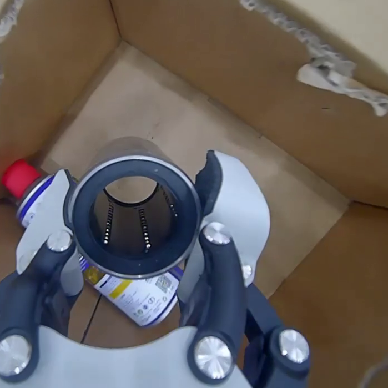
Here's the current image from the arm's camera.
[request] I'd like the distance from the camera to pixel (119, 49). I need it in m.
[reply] 0.259 m
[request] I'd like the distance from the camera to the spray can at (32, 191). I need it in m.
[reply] 0.206 m
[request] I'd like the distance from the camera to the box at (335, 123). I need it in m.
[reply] 0.186 m
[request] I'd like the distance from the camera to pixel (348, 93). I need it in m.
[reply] 0.143 m
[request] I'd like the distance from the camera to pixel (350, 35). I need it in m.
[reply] 0.126 m
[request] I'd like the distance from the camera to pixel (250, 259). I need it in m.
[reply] 0.095 m
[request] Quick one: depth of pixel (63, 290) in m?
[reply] 0.085 m
